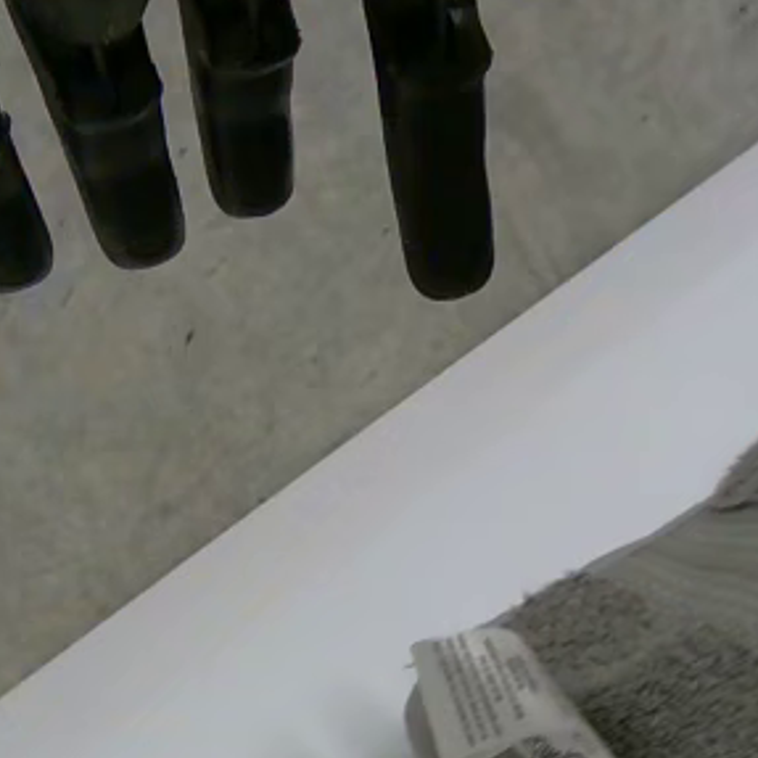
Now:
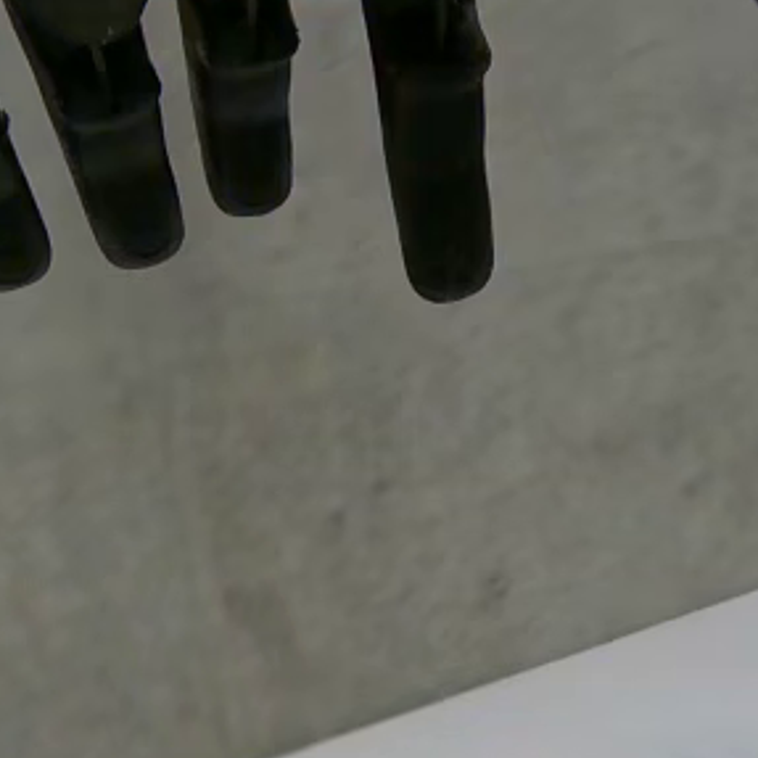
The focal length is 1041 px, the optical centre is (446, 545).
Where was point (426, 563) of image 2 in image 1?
[668, 8]
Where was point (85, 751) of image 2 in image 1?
[399, 308]
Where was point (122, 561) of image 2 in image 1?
[362, 88]
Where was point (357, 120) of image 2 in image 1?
out of view
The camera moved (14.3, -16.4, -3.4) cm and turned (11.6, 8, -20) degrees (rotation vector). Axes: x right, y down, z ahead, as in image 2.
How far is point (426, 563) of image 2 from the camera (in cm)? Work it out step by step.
Match in image 1: (668, 8)
Lens distortion: small
Corrected for the turn = (668, 8) rotated by (-11.6, -8, 20) degrees = (630, 331)
Disparity in y = 331 - 563 = -232 px
Pixels from centre = 331 - 545 = -214 px
Depth = (focal length * move down - pixels from centre * move ahead) / disparity = (1041 * (-16.4) - (-214) * (-3.4)) / (-232) = (-17072.4 - 727.6) / (-232) = -17800 / (-232) = 76.7 cm
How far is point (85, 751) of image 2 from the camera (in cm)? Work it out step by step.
Match in image 1: (399, 308)
Lens distortion: small
Corrected for the turn = (399, 308) rotated by (-11.6, -8, 20) degrees = (304, 491)
Disparity in y = 491 - 751 = -260 px
Pixels from centre = 491 - 545 = -54 px
Depth = (focal length * move down - pixels from centre * move ahead) / disparity = (1041 * (-16.4) - (-54) * (-3.4)) / (-260) = (-17072.4 - 183.6) / (-260) = -17256 / (-260) = 66.4 cm
